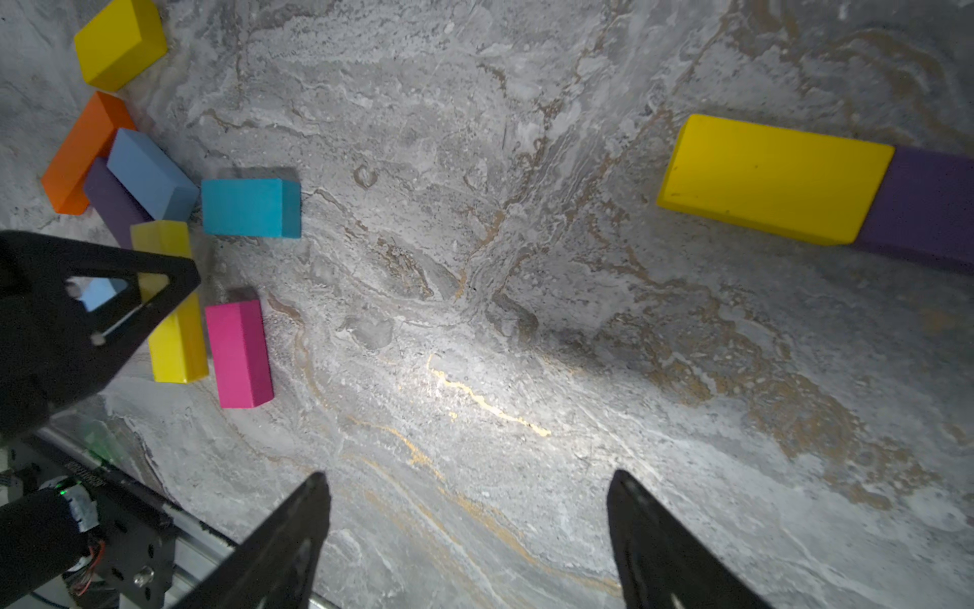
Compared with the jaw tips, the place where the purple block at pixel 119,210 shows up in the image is higher.
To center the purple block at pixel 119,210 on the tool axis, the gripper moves 23 cm to the left and 4 cm up.
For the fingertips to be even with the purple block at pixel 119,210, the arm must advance 16 cm.
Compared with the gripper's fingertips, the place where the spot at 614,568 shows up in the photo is lower.
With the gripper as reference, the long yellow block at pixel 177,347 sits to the left.
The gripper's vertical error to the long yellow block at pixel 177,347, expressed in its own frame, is 3 cm down.
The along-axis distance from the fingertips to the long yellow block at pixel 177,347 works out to 11 cm.
